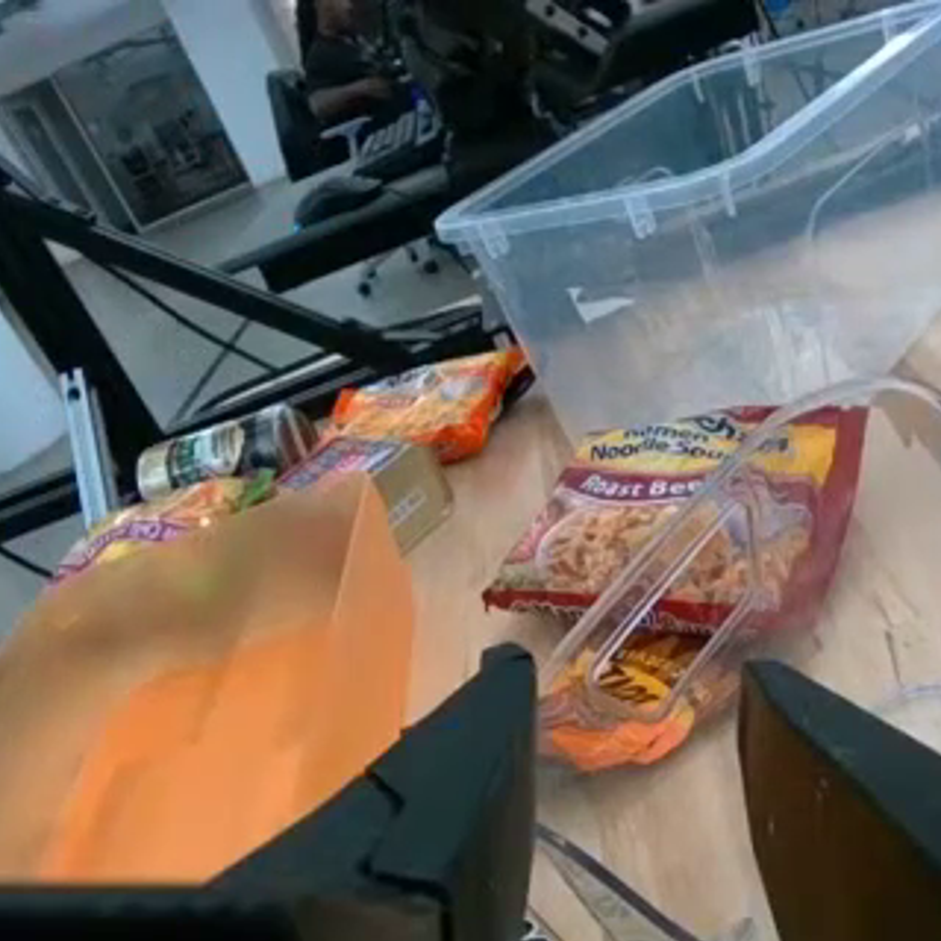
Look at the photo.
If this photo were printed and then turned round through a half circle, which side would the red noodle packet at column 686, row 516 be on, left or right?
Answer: Left
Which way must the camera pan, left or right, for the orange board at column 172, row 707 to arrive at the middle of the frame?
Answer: Left
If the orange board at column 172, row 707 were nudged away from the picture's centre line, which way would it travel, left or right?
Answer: Left
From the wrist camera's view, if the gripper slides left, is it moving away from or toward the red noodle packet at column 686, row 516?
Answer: Away from
